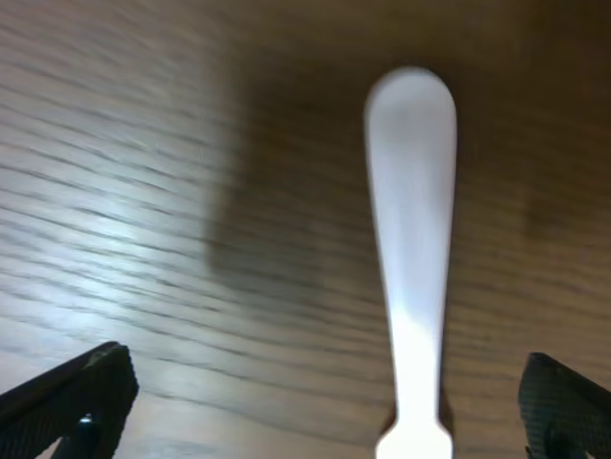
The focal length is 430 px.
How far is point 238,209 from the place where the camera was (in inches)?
4.59

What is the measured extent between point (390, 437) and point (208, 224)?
0.092m

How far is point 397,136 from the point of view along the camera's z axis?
102mm

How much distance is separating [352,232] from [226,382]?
64mm

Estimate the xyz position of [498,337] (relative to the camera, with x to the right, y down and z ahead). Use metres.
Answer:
(0.061, 0.034, 0.132)

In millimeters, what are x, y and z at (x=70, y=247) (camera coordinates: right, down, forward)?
(-65, 5, 120)

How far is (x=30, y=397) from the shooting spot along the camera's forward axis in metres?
0.069

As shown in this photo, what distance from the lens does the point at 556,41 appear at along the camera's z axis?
0.102m

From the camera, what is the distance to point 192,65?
10.4 centimetres

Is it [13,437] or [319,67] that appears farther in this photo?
[319,67]

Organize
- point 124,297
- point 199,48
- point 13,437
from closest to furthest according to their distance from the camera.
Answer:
point 13,437
point 199,48
point 124,297

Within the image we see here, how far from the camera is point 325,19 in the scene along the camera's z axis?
3.96 inches

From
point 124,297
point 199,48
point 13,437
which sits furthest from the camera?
point 124,297

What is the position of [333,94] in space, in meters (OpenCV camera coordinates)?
(0.007, -0.034, 0.106)

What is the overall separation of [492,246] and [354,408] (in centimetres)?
6.9

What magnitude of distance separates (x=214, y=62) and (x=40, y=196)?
0.194 ft

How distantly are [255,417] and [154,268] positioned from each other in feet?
0.199

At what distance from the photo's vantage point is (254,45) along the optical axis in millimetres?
102

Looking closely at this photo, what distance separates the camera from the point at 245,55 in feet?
0.339

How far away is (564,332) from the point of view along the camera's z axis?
0.431 feet

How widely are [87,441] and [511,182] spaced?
0.384 ft

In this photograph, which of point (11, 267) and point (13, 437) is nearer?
point (13, 437)
